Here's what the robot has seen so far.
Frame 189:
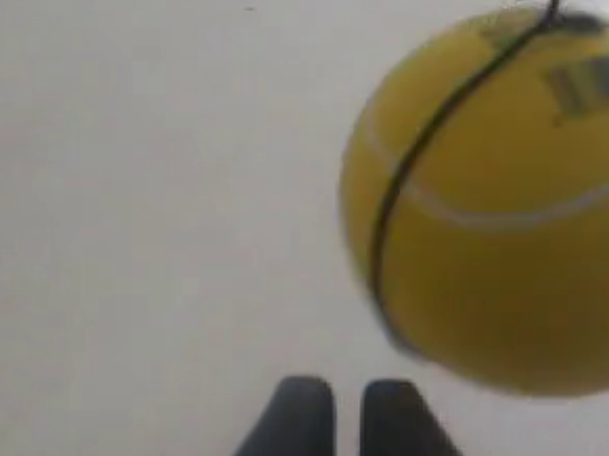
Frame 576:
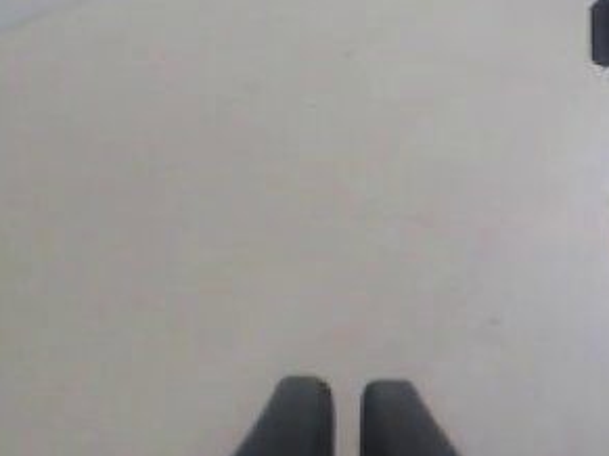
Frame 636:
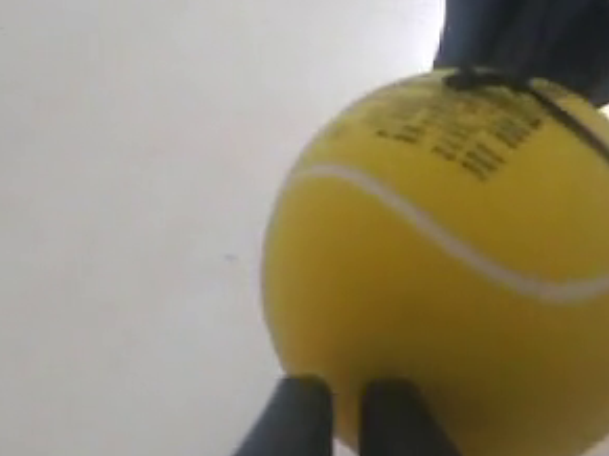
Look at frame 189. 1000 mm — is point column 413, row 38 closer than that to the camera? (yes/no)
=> Yes
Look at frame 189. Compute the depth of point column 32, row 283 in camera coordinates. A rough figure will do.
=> 411 mm
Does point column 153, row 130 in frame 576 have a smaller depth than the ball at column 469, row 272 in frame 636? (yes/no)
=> No
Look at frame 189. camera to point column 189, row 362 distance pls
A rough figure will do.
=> 380 mm
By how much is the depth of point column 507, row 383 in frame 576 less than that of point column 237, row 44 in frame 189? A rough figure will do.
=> 165 mm
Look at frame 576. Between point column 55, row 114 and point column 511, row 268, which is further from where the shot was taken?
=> Point column 55, row 114
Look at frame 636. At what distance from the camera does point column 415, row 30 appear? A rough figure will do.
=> 599 mm
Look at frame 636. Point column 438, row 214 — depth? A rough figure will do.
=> 127 mm
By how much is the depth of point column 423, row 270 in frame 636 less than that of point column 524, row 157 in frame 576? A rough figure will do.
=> 454 mm
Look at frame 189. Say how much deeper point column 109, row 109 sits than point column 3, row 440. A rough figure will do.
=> 171 mm
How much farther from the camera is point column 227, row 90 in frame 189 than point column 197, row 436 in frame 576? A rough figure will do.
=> 162 mm
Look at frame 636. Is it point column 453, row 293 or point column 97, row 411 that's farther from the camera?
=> Point column 97, row 411
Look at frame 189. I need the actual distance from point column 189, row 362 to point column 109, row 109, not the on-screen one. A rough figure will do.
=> 184 mm
